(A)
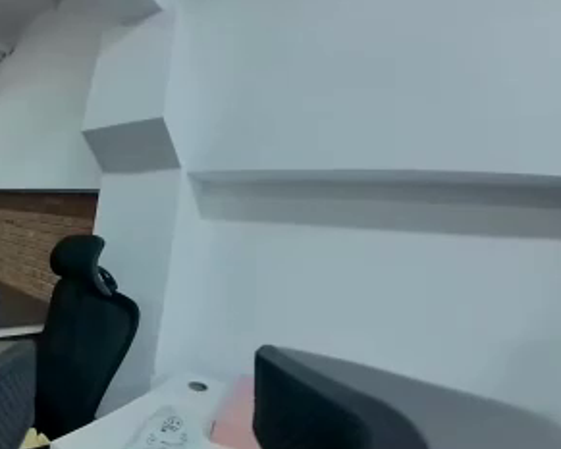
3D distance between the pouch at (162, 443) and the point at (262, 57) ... 122 cm.
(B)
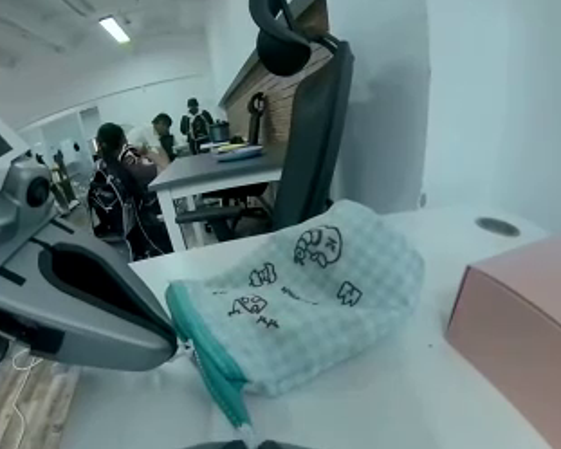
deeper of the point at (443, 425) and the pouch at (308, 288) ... The pouch at (308, 288).
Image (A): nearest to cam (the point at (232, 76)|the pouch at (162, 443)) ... The pouch at (162, 443).
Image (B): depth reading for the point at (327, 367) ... 15 cm.
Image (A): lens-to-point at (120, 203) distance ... 102 cm.
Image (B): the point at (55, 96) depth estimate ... 431 cm.
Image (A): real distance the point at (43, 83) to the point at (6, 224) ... 109 cm.
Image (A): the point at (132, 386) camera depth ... 89 cm.
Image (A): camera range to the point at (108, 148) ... 97 cm.
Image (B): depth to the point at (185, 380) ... 15 cm.
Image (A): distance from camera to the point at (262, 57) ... 102 cm.
